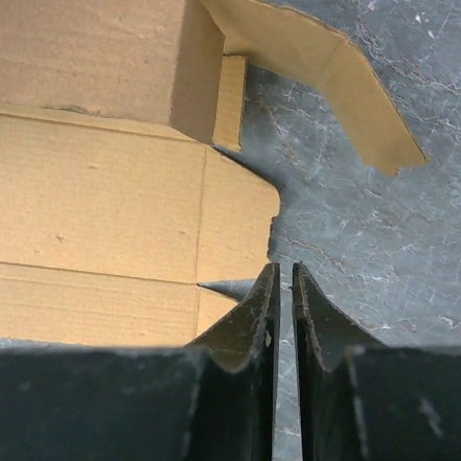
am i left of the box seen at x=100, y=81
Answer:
No
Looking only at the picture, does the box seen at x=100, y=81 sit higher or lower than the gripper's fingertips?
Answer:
Higher
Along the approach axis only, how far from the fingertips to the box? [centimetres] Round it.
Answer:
About 3 cm
